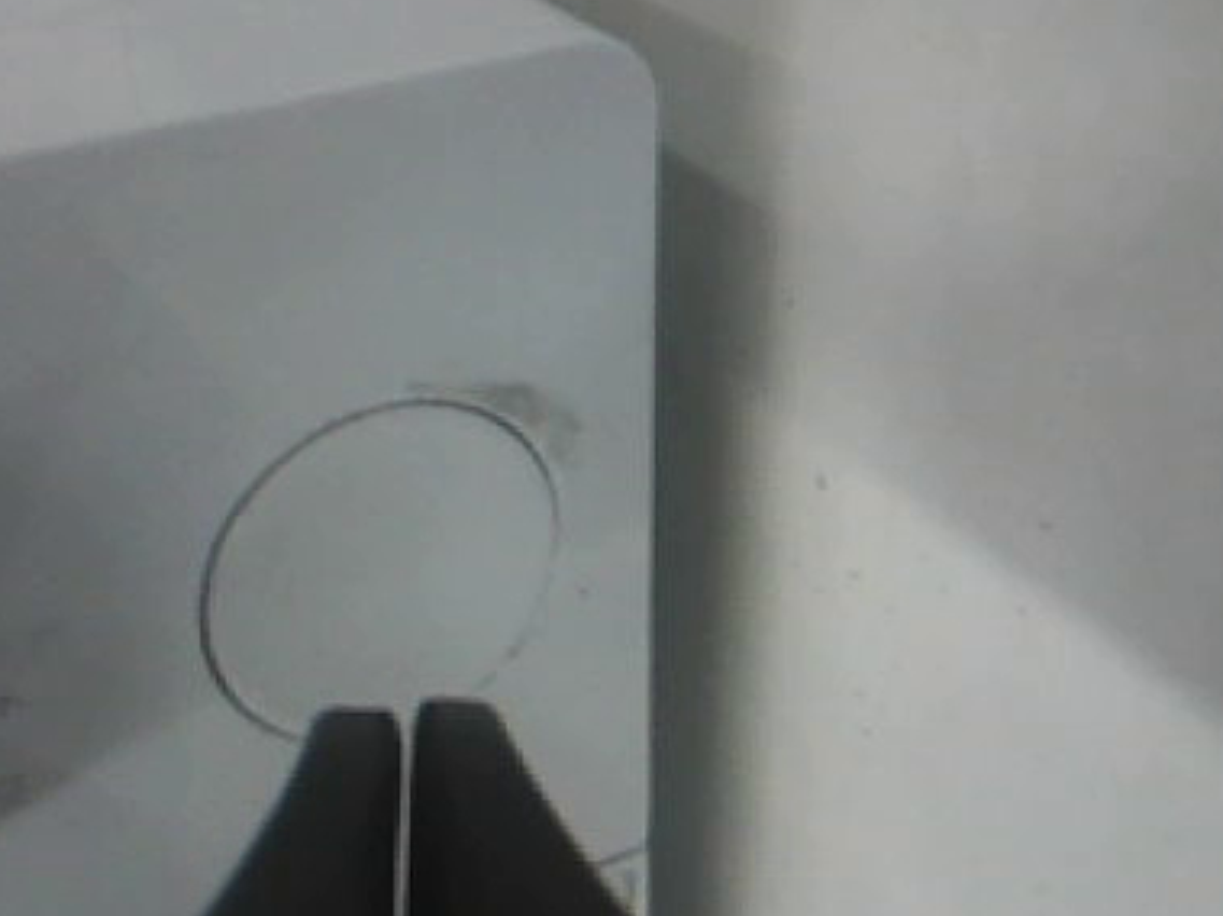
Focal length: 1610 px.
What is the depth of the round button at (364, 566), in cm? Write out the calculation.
Real size ≈ 3.4 cm
Edge pixels: (206, 606), (557, 518)
Size in the image = √((557 − 206)² + (606 − 518)²) = 362 px
Depth = focal length × real size / size in the image = 1610 × 3.4 / 362 = 15.1 cm
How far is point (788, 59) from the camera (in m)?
0.149
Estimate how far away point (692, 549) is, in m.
0.188
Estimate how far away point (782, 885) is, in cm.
18.6
